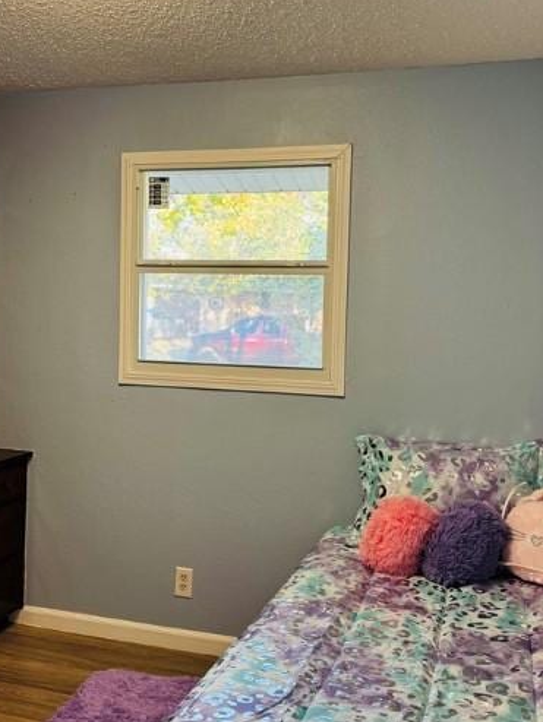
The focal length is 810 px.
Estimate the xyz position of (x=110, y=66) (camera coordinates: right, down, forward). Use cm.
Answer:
(-65, -118, 322)

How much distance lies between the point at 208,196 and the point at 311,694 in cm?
218

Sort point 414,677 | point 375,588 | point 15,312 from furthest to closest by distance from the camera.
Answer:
point 15,312, point 375,588, point 414,677

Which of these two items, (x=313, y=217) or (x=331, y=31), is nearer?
(x=331, y=31)

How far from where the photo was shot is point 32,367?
3.73 metres

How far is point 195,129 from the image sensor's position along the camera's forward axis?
344 centimetres

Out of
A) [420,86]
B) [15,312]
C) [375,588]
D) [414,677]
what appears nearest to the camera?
[414,677]

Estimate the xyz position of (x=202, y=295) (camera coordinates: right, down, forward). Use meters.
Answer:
(-0.30, -0.28, 3.52)

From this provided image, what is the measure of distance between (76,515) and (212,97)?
1.95 metres

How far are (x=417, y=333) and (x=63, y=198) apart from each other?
1694 mm

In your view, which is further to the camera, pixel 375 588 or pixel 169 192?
pixel 169 192

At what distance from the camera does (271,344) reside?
11.3 feet

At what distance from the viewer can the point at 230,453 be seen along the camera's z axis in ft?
11.4

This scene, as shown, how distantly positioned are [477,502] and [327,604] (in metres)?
0.74

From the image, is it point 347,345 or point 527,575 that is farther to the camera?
point 347,345

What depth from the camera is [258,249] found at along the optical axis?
11.3 feet

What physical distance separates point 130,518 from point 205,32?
206cm

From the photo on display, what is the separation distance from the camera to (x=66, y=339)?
3.68 meters

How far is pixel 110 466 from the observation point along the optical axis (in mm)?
3641

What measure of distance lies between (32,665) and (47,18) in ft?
8.21

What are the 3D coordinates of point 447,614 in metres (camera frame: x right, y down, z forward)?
(0.52, 0.76, 2.47)

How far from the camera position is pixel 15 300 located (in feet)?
12.3

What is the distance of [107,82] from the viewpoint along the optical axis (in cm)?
346
